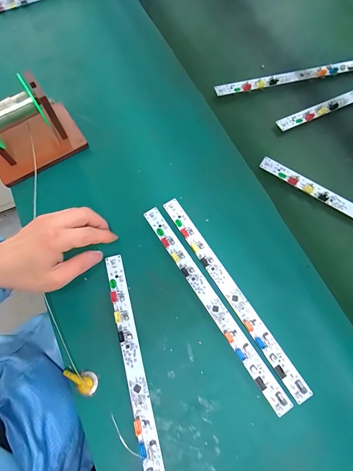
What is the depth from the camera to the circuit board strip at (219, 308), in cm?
32.8
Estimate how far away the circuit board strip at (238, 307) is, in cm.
33.1
